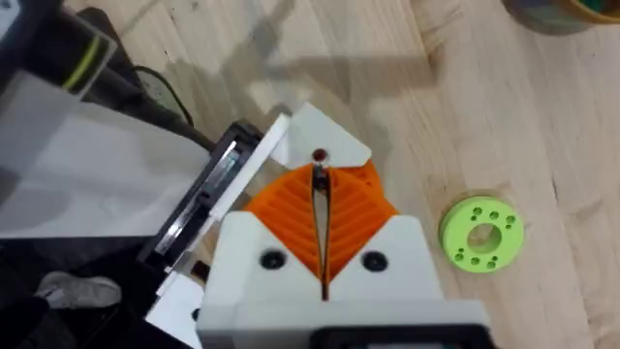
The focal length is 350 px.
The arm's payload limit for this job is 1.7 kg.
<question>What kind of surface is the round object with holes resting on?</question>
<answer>It is resting on a light wooden surface.</answer>
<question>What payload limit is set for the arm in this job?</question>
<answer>The arm's payload limit is 1.7 kg.</answer>
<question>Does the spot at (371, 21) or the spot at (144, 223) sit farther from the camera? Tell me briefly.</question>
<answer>The spot at (371, 21).</answer>
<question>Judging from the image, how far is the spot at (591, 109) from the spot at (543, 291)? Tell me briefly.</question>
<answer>Just about 21.6 cm.</answer>
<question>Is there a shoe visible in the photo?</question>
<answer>Yes, at the lower left.</answer>
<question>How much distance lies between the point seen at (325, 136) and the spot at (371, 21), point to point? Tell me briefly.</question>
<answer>Around 19.5 cm.</answer>
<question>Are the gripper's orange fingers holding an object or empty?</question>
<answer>Empty.</answer>
